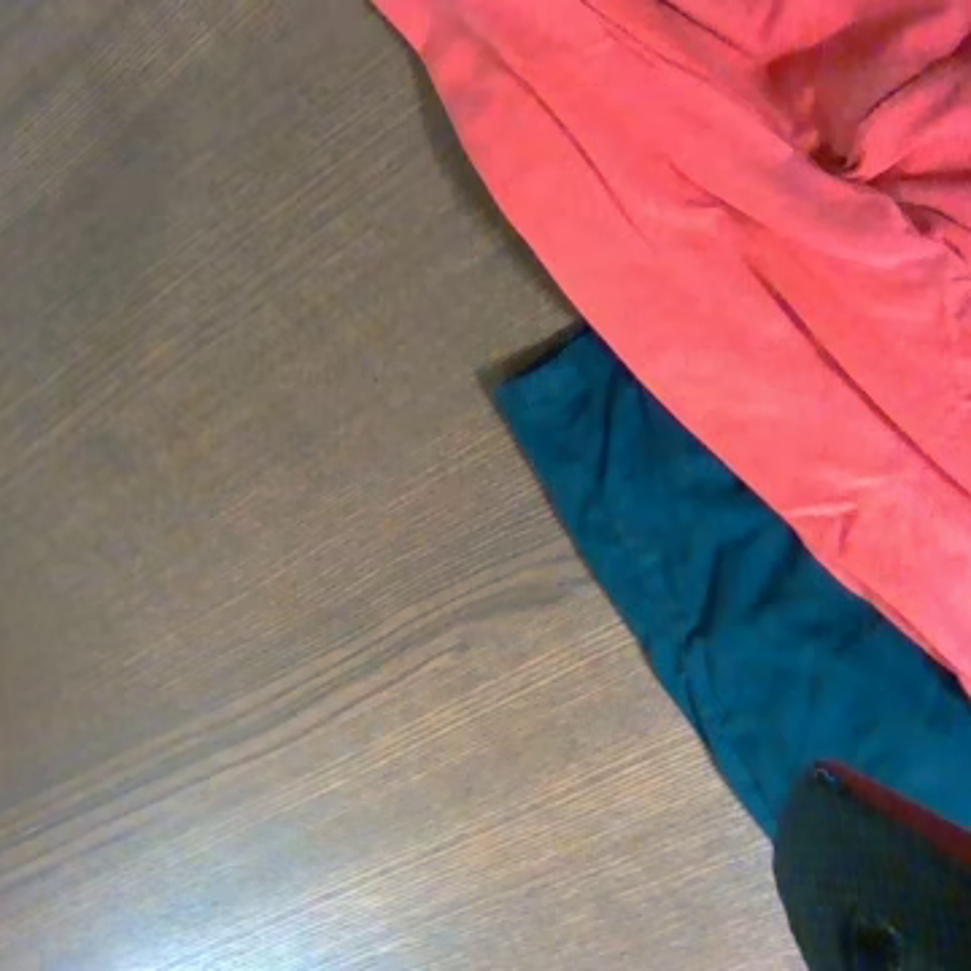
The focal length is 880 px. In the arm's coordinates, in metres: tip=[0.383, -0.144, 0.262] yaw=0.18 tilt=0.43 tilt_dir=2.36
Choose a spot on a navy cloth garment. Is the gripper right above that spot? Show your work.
Navy cloth garment: at (799, 683)
Where the gripper would land: (548, 521)
Offset right in the picture: about 0.094 m
Offset up in the picture: about -0.055 m
Picture right, in the arm's axes = (cos(yaw), sin(yaw)) = (cos(0.18), sin(0.18)) = (0.984, 0.179)
Picture up, in the arm's axes = (-sin(yaw), cos(yaw)) = (-0.179, 0.984)
Move = offset right * picture right + offset up * picture up = 0.094 * (0.984, 0.179) + (-0.055) * (-0.179, 0.984) = (0.102, -0.037) m
Target = tip + move = (0.383, -0.144) + (0.102, -0.037) = (0.485, -0.181) m
Length of the move = sqrt(0.102^2 + (-0.037)^2) = 0.109 m
Lined up (within 0.02 m)? 0.109 >= 0.02, so no
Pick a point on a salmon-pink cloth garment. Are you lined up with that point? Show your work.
Salmon-pink cloth garment: at (872, 203)
Where the gripper would land: (548, 521)
Offset right in the picture: about 0.102 m
Offset up in the picture: about 0.110 m
Picture right, in the arm's axes = (cos(yaw), sin(yaw)) = (cos(0.18), sin(0.18)) = (0.984, 0.179)
Picture up, in the arm's axes = (-sin(yaw), cos(yaw)) = (-0.179, 0.984)
Move = offset right * picture right + offset up * picture up = 0.102 * (0.984, 0.179) + 0.110 * (-0.179, 0.984) = (0.081, 0.126) m
Target = tip + move = (0.383, -0.144) + (0.081, 0.126) = (0.464, -0.018) m
Length of the move = sqrt(0.081^2 + 0.126^2) = 0.150 m
Lined up (within 0.02 m)? 0.150 >= 0.02, so no
